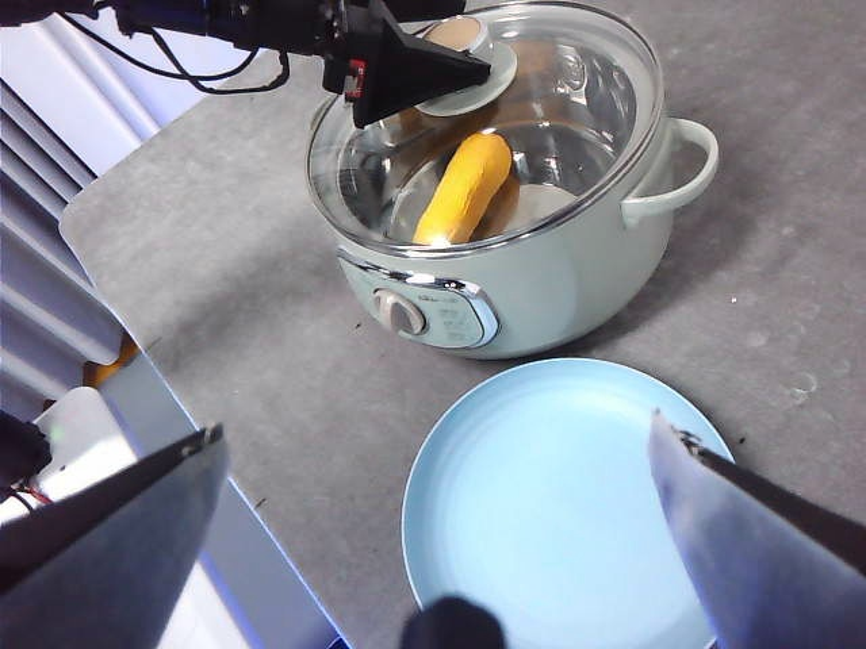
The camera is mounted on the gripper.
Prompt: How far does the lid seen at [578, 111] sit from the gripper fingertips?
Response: 39 cm

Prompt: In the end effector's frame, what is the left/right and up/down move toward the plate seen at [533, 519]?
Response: 6 cm to the right / 18 cm down

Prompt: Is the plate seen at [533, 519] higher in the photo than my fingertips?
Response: No

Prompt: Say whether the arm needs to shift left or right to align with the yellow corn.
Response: Right

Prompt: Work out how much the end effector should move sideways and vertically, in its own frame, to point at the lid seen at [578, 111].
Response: 10 cm to the right / 5 cm up

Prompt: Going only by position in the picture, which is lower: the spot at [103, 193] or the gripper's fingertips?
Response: The gripper's fingertips

